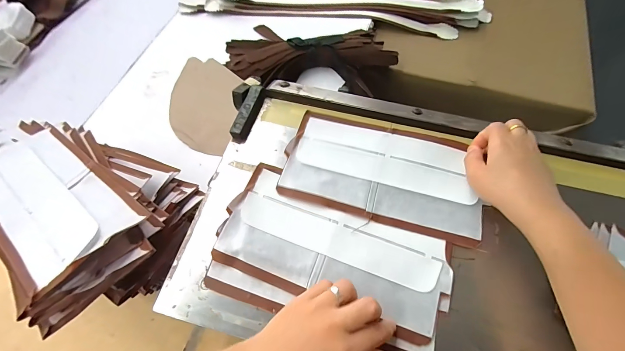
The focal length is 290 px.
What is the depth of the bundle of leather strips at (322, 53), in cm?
58.4
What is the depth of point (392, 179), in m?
0.339
